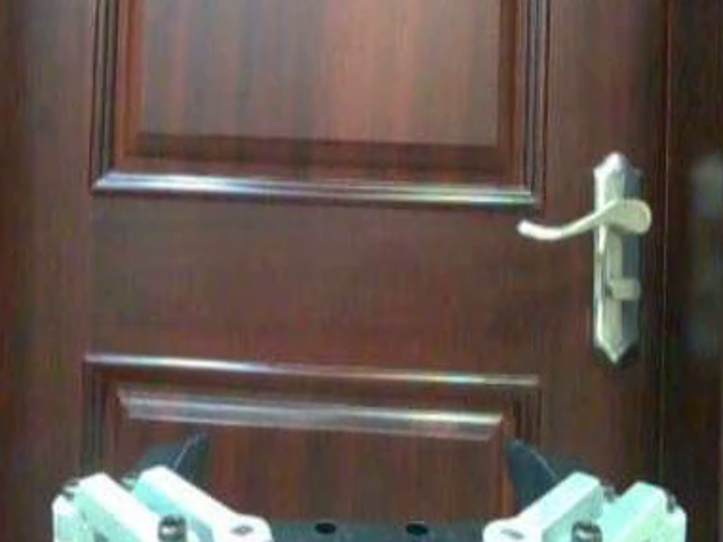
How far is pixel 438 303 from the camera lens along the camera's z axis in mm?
601

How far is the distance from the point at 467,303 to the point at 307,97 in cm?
21.5

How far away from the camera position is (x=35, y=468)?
0.593m

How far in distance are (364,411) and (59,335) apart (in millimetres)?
303

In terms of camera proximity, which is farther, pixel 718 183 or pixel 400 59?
pixel 400 59

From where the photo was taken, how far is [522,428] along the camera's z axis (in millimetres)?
601

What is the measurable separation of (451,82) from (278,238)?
202mm

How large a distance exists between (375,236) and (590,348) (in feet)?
0.718

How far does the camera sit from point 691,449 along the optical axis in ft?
1.800

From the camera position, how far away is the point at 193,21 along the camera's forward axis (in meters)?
0.597

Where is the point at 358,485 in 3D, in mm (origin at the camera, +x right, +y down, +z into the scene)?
(-2, 154, 601)

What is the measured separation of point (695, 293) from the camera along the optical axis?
0.552m

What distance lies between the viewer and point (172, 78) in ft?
1.958

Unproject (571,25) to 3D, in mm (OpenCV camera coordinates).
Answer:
(202, -177, 600)

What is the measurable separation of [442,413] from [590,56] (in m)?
0.294

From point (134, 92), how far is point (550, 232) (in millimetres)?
406

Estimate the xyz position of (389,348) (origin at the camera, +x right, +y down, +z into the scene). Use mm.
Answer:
(27, 56, 600)

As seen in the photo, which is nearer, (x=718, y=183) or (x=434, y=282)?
(x=718, y=183)

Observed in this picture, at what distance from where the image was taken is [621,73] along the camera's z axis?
60.0 centimetres

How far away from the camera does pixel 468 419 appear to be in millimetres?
602
